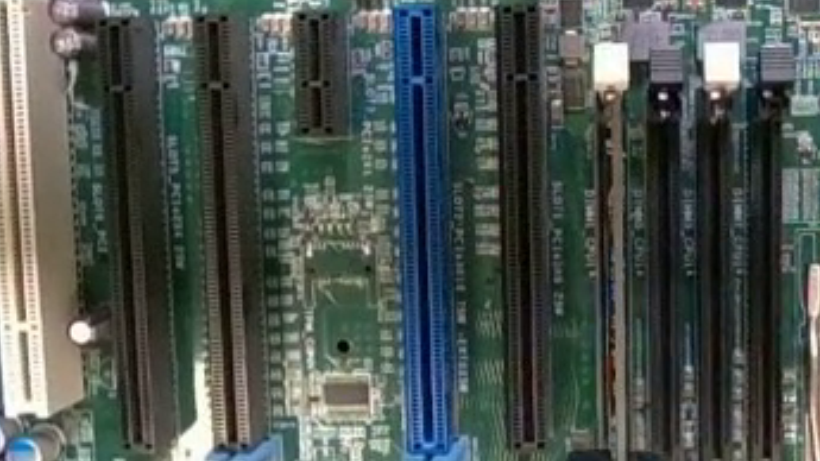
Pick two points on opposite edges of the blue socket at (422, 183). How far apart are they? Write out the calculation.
Physical size ~ 9.1 cm
Edge pixels: (416, 6), (432, 459)
Size in the image = sqrt((432 - 416)**2 + (459 - 6)**2) = 453 px
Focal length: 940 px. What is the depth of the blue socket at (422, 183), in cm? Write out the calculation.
Distance from the camera = focal length * physical size / size in the image = 940 * 9.1 / 453 = 18.9 cm
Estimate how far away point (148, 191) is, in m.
0.193
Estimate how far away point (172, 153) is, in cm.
19.7
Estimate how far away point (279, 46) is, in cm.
19.5
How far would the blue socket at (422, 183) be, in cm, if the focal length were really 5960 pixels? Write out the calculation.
Distance from the camera = focal length * physical size / size in the image = 5960 * 9.1 / 453 = 119.7 cm
